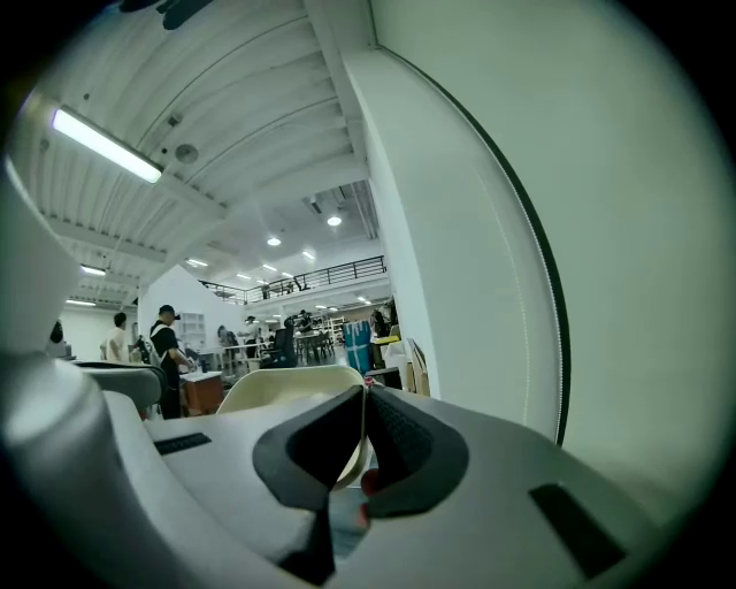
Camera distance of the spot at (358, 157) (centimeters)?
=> 153.0 cm
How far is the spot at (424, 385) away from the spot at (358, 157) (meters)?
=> 2.062 m
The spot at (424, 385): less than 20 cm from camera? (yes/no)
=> no
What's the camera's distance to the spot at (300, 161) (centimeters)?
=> 154.9 cm
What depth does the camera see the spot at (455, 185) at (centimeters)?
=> 25.4 cm
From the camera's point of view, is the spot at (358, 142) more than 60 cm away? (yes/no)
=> yes
